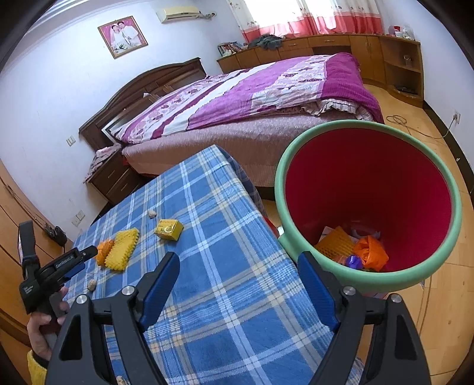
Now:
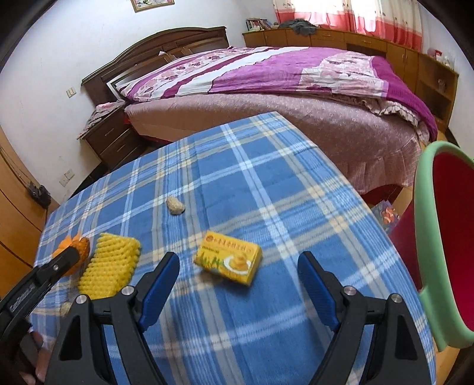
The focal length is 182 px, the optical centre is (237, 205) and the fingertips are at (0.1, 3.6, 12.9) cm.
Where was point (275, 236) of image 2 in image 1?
[191, 218]
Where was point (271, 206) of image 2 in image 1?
[193, 204]
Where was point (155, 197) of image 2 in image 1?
[142, 212]
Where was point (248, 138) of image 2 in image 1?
[191, 169]
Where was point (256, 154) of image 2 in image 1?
[193, 178]
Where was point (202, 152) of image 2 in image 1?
[167, 183]
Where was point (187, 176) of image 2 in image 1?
[158, 197]
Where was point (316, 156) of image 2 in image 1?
[223, 170]
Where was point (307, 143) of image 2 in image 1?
[221, 164]
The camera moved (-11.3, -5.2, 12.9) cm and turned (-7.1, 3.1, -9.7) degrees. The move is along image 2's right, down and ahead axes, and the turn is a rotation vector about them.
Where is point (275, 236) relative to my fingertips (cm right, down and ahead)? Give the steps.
Match in image 1: (191, 218)
Lens distortion: small
Corrected for the turn = (191, 218) rotated by (7.1, -3.1, 9.7) degrees = (181, 187)
Parallax in x = 181 - 275 = -94 px
Pixels from centre = 181 - 237 = -56 px
Depth = (focal length · move right - pixels from centre · move ahead) / parallax = (182 · (-11.3) - (-56) · 12.9) / (-94) = (-2056.6 - (-722.4)) / (-94) = -1334.2 / (-94) = 14.2 cm
Right of the camera = (x - centre x) · depth / focal length = (275 - 237) · 14.2 / 182 = 3.0 cm
Down from the camera = (y - centre y) · depth / focal length = (236 - 205) · 14.2 / 182 = 2.4 cm
Offset = (right, down, depth) - fingertips = (3.0, 2.4, 14.2) - (0.1, 3.6, 12.9) = (2.9, -1.2, 1.3) cm
If I closed now, would that point be between the fingertips? no
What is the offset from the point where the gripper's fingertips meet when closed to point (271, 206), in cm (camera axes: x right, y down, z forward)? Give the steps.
Match in image 1: (193, 204)
Lens distortion: small
Corrected for the turn = (193, 204) rotated by (7.1, -3.1, 9.7) degrees = (185, 173)
Parallax in x = 185 - 271 = -86 px
Pixels from centre = 185 - 237 = -52 px
Depth = (focal length · move right - pixels from centre · move ahead) / parallax = (182 · (-11.3) - (-52) · 12.9) / (-86) = (-2056.6 - (-670.8)) / (-86) = -1385.8 / (-86) = 16.1 cm
Right of the camera = (x - centre x) · depth / focal length = (271 - 237) · 16.1 / 182 = 3.0 cm
Down from the camera = (y - centre y) · depth / focal length = (206 - 205) · 16.1 / 182 = 0.1 cm
Offset = (right, down, depth) - fingertips = (3.0, 0.1, 16.1) - (0.1, 3.6, 12.9) = (2.9, -3.5, 3.2) cm
If I closed now, would that point be between the fingertips? no
